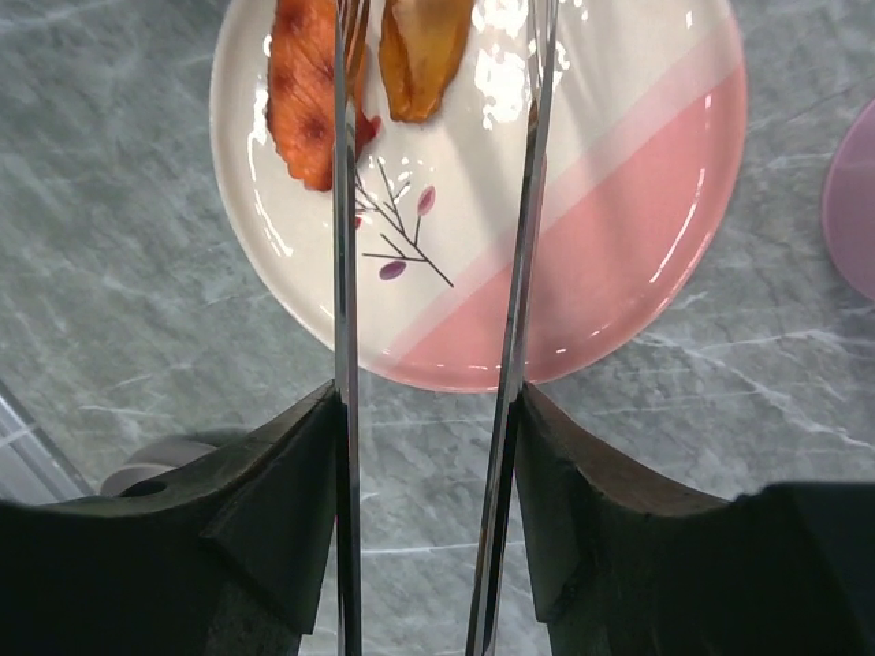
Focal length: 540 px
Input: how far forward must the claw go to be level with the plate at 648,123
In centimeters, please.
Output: 11.3
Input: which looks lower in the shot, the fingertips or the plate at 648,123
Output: the fingertips
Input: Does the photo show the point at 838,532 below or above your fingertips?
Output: below
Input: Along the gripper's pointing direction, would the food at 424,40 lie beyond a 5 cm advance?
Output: yes
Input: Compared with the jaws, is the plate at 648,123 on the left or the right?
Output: right
